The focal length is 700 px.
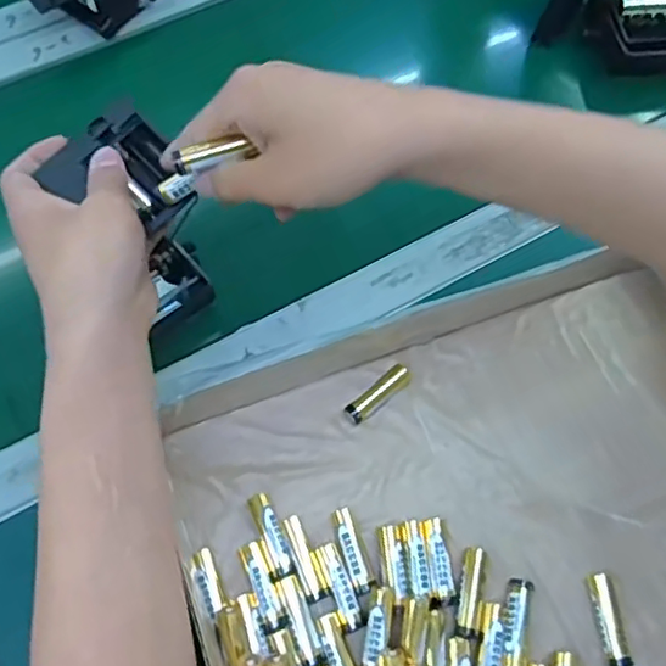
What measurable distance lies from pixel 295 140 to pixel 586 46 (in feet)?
1.31

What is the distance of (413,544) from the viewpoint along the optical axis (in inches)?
16.67

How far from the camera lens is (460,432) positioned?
0.46m

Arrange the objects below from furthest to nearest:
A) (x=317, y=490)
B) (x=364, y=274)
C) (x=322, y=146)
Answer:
(x=364, y=274), (x=317, y=490), (x=322, y=146)

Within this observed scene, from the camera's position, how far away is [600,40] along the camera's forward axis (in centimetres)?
60.9

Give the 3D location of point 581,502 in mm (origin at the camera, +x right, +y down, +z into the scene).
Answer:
(154, 104, 449)

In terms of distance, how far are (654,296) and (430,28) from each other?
0.62 m

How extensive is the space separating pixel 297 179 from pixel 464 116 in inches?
3.39

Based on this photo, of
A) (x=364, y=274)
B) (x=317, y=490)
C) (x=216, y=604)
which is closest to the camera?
(x=216, y=604)

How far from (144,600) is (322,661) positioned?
0.12m

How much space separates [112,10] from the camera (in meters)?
0.59

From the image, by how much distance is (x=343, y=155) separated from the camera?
1.109 feet

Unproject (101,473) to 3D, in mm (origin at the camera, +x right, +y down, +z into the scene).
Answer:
(-114, 67, 338)

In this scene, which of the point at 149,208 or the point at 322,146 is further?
the point at 149,208

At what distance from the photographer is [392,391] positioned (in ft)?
1.51

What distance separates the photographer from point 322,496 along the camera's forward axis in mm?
443

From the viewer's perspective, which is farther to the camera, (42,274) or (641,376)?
(641,376)

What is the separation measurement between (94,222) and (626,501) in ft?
1.18

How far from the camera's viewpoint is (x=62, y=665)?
32.2cm

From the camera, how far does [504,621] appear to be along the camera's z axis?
41.3cm

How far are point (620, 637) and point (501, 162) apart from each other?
27.9 cm

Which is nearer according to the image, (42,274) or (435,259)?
(42,274)

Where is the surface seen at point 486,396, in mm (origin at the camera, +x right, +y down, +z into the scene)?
(101, 40, 473)
